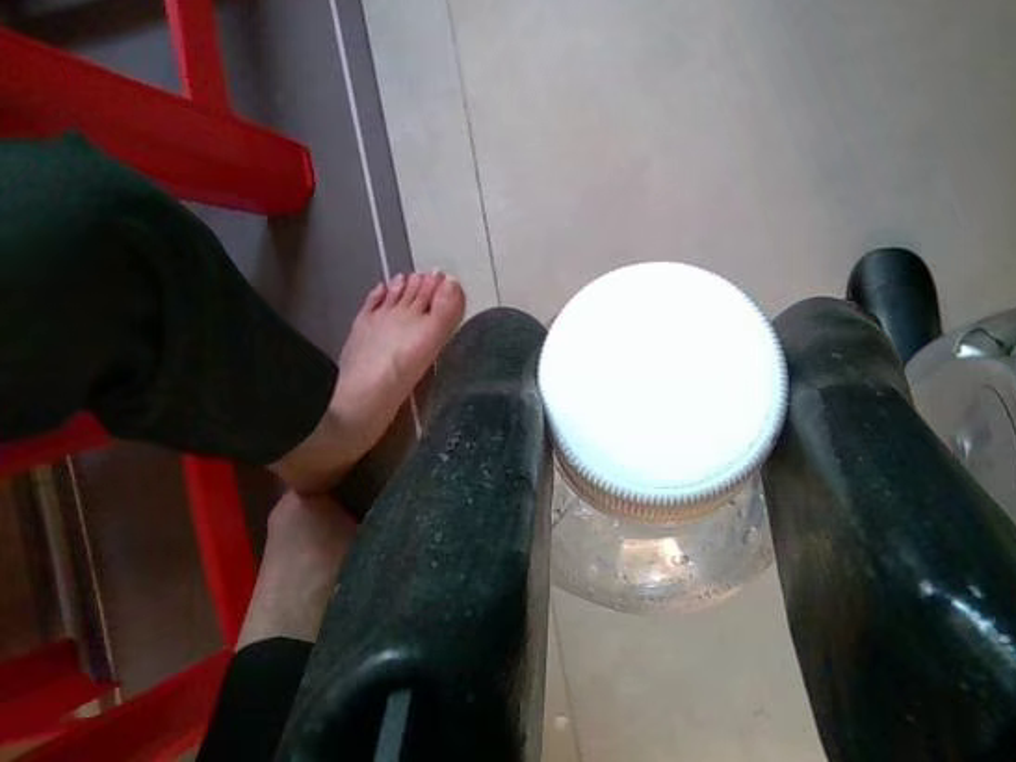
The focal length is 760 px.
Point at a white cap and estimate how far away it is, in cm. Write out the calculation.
Location: (662, 376)
Opposite edges: (632, 267), (699, 511)
Size in pixels = √((699 − 632)² + (511 − 267)²) = 253 px
True size ≈ 2.9 cm
Depth = focal length × true size / size in pixels = 760 × 2.9 / 253 = 8.7 cm
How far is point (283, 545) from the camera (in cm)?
65.5
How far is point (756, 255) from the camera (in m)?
0.659
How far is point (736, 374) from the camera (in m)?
0.082
